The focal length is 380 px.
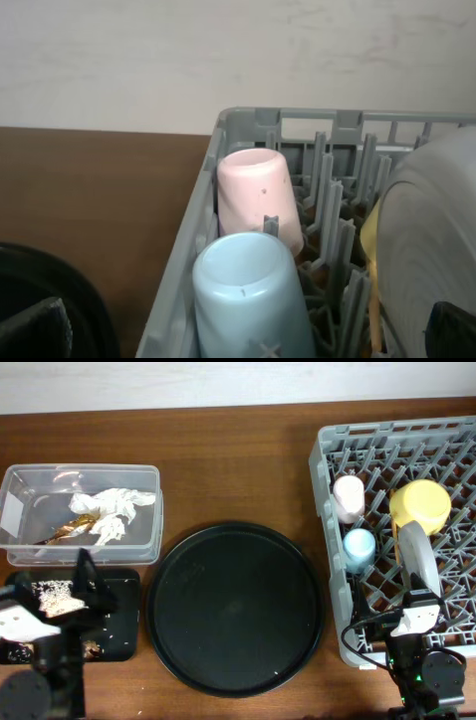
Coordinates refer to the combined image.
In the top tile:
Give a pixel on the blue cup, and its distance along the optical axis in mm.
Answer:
(249, 310), 187 mm

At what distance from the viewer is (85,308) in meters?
0.30

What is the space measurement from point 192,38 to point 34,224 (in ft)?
1.10

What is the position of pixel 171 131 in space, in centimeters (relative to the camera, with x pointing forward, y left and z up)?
(63.9, 11.3, 7.9)

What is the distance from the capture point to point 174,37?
56.5cm

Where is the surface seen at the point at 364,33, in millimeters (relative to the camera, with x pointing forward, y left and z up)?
(529, -181, 208)

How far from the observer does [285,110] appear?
1.455 ft

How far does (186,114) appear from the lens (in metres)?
0.62

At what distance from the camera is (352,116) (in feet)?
1.44

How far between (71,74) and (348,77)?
0.44 metres

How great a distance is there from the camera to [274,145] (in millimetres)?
442

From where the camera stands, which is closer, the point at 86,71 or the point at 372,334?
the point at 372,334

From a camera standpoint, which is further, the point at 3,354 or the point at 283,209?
the point at 283,209

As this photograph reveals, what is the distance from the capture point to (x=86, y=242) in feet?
1.29

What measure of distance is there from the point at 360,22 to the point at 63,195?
462 millimetres

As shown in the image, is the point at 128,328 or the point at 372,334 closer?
the point at 372,334

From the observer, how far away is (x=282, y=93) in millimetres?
585

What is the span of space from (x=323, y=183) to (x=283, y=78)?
258mm
